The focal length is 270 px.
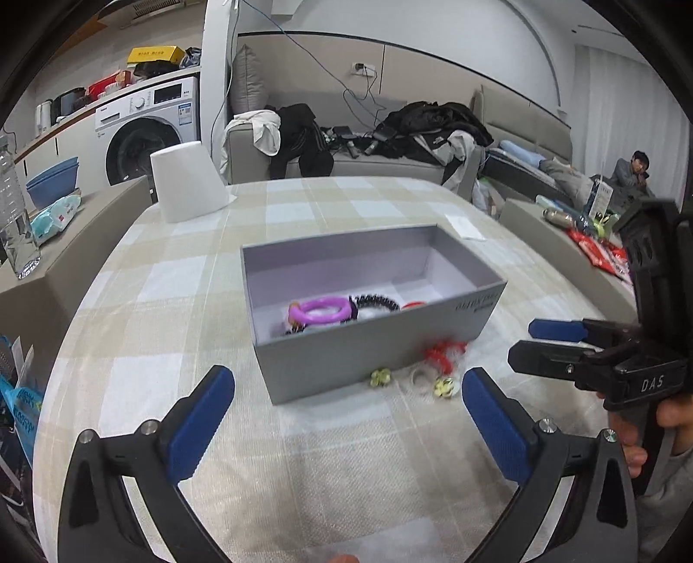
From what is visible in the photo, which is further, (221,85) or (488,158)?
(488,158)

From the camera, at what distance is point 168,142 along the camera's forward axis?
2.893 ft

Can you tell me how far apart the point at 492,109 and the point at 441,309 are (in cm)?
246.0

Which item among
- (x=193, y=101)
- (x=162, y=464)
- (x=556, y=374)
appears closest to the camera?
(x=162, y=464)

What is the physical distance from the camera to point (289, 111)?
3.669ft

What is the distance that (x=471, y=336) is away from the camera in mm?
210

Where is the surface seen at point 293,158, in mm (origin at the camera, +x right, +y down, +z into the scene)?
(-236, -611, 1059)

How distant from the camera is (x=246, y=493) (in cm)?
11.2

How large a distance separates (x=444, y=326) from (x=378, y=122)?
5.784 feet

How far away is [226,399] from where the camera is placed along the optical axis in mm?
97

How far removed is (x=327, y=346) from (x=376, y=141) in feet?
4.409

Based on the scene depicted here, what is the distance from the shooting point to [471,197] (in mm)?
1472

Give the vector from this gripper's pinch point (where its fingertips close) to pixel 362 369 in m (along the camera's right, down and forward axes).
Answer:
(0.010, 0.013, 0.038)

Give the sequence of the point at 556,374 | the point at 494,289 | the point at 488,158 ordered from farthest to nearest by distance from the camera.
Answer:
the point at 488,158 > the point at 494,289 > the point at 556,374

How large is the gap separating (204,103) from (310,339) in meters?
1.385

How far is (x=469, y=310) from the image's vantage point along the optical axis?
0.178 meters

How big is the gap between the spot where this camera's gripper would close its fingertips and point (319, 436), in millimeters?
56

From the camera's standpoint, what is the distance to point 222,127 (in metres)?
1.012

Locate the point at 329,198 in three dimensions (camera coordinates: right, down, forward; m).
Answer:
(-0.030, -0.171, 0.448)

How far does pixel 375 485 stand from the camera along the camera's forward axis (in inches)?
4.86

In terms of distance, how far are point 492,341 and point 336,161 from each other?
1116 millimetres

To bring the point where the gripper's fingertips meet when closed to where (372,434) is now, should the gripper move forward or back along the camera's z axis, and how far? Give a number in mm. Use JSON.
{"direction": "forward", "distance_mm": 19}

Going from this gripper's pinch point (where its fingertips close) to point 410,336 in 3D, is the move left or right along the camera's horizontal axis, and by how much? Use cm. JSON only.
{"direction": "right", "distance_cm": 4.1}

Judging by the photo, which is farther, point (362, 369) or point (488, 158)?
point (488, 158)

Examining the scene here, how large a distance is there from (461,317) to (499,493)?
0.129 meters

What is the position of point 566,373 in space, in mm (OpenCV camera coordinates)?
(110, 39, 95)

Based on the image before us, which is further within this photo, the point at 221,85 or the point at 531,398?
the point at 221,85
